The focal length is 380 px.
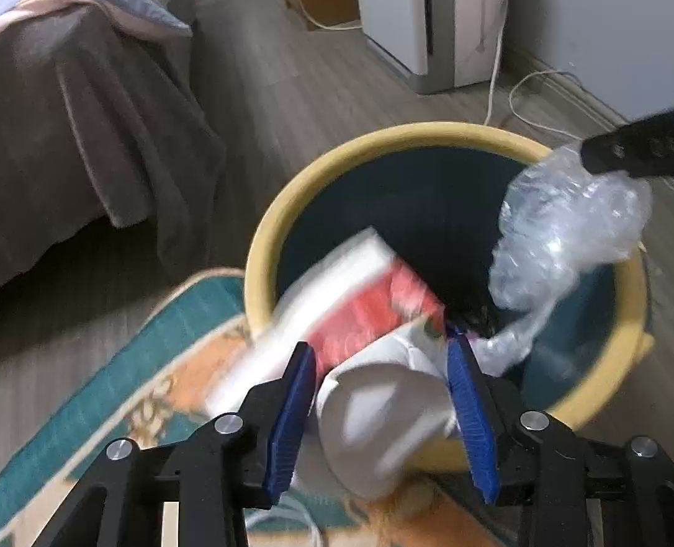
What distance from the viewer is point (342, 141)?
734mm

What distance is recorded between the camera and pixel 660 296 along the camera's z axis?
416mm

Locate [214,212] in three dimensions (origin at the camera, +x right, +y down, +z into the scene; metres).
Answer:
(-0.231, -0.111, 0.683)

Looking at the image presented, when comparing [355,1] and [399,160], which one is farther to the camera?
[355,1]

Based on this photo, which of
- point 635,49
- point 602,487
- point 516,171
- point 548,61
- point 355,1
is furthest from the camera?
point 355,1

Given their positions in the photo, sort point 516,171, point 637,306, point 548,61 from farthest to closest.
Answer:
point 548,61
point 516,171
point 637,306

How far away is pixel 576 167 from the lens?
0.15 metres

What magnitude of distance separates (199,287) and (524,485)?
0.869ft

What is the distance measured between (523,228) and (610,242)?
4.5cm

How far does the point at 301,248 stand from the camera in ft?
0.92

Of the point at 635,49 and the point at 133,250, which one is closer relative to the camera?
the point at 635,49

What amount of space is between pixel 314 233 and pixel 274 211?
3.9 centimetres

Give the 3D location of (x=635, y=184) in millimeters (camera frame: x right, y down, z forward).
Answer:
(129, -38, 126)

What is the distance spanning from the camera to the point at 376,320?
0.14 meters

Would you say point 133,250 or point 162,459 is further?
point 133,250

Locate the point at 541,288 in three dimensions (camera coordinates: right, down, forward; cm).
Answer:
(9.3, 0.8, 15.8)

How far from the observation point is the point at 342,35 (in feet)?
3.59

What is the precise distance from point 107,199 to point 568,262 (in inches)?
20.34

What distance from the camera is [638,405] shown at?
350 millimetres

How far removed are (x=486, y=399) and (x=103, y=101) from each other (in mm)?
518

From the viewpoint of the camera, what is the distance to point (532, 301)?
16.3 centimetres

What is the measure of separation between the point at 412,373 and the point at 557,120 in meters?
0.79

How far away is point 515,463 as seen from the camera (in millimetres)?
65
